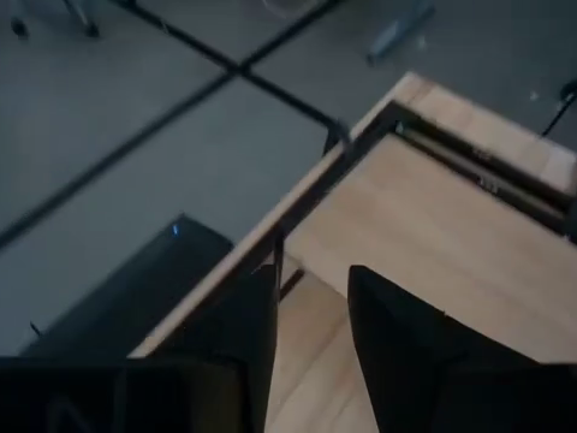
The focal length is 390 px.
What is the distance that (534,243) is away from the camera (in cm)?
37.8

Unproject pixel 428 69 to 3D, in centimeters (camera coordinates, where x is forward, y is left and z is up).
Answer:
(200.7, -71.9, 75.6)

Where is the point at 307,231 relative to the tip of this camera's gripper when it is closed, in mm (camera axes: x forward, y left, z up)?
(259, -9, 6)

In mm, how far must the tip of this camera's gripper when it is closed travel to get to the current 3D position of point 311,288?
393

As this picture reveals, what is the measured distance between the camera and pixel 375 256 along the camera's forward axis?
360 mm

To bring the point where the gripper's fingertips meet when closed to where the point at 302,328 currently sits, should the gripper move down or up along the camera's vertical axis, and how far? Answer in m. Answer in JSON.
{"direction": "down", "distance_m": 0.115}

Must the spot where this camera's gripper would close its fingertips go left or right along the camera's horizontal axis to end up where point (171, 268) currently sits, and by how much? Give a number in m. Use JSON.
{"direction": "left", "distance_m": 0.251}

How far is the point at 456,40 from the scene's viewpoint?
2.162m

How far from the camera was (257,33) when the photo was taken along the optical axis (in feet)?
6.948

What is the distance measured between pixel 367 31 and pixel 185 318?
2121mm

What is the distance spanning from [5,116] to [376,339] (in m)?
2.109

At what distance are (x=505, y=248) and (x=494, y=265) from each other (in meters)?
0.024

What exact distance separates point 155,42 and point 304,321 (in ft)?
6.586

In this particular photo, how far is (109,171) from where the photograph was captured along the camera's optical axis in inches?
61.96

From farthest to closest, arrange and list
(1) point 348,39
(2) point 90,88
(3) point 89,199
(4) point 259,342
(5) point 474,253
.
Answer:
(1) point 348,39 → (2) point 90,88 → (3) point 89,199 → (5) point 474,253 → (4) point 259,342

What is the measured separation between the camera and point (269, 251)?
0.519 metres

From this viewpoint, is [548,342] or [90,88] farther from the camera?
[90,88]

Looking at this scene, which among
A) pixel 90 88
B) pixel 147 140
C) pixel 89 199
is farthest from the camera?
pixel 90 88

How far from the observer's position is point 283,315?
47.4 cm

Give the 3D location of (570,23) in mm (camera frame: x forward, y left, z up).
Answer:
(2315, -1668, 1141)

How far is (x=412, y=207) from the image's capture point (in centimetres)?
39.1

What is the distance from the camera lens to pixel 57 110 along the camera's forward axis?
1734 millimetres

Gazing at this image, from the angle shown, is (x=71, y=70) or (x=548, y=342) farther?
(x=71, y=70)

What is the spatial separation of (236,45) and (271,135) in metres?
0.660

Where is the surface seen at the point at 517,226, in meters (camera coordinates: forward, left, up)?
(0.387, -0.227, -0.010)

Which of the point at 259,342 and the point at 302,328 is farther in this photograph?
the point at 302,328

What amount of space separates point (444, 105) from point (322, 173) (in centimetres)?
25.6
